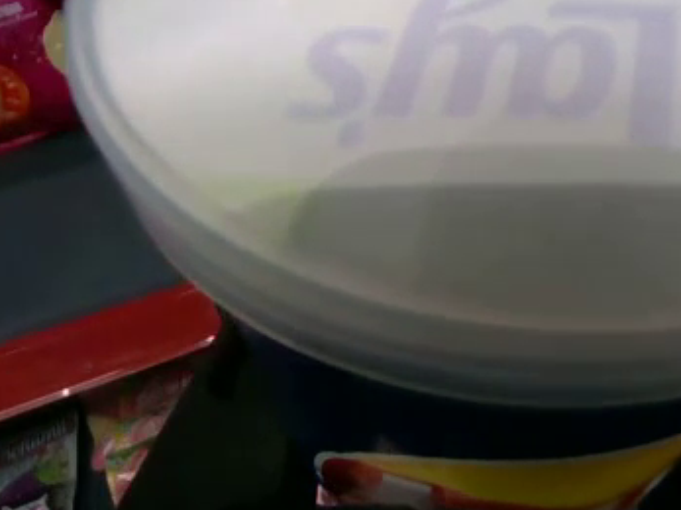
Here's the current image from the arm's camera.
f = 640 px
**Question:** Estimate how far the point at column 53, row 199 lies from the point at column 144, row 346 in the physical scene.
**Answer:** 0.138m.

**Question:** Does the camera see the point at column 42, row 155 at a greater distance than the point at column 106, row 456? (yes/no)
**Answer:** No.

**Question:** Give me the direct distance from the point at column 42, row 155 to the point at column 106, row 456.
**Answer:** 0.388m.

**Question:** Please tell me the depth of the point at column 146, row 330 as seen from the camera.
**Answer:** 0.359m.

**Question:** What is the depth value of the point at column 144, row 346?
**Answer:** 0.361m.

**Question:** Distance of the point at column 103, row 220 relative to the point at column 146, row 330?
**Answer:** 0.090m.

